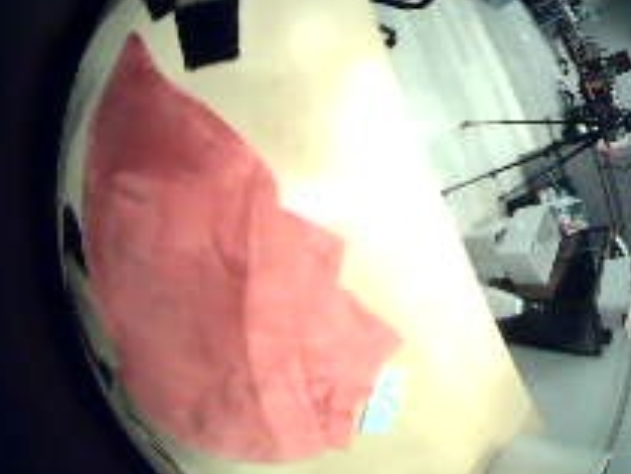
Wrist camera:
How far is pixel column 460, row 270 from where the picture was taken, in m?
0.280 m
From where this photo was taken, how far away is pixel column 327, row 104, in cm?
25.5 cm
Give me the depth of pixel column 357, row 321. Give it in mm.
232 mm
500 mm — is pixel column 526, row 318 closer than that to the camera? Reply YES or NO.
NO
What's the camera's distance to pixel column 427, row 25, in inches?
45.8 in
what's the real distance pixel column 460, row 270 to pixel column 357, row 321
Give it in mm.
168 mm
